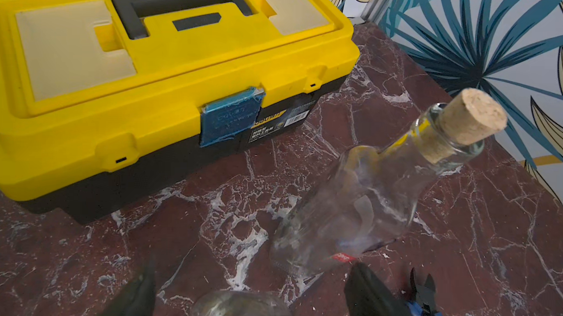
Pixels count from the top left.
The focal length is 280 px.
Operator question: is the cork at (473,117) to the gripper's left in this view? Answer yes or no.

No

How far ahead of your fingertips is the cork at (473,117), counting only the way the gripper faces (millimetres)?

Approximately 48 millimetres

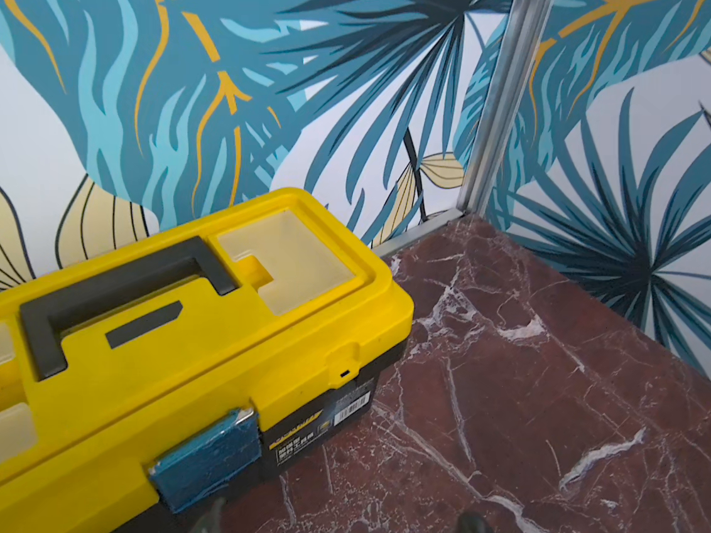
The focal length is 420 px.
Operator question: is the yellow toolbox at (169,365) to the gripper's left in this view? Answer yes or no.

Yes

How far ahead of your fingertips is the yellow toolbox, counting only the way the gripper faces (millimetres)?

Approximately 147 millimetres

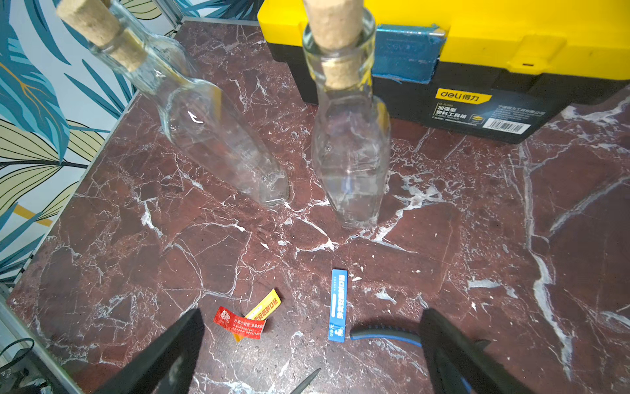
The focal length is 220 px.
Operator question: is the blue label at (340,275) to the gripper's left in this view? Answer yes or no.

No

How far ahead of your fingertips is the blue label at (340,275), counting only the way the gripper faces (millimetres)?

Approximately 163 millimetres

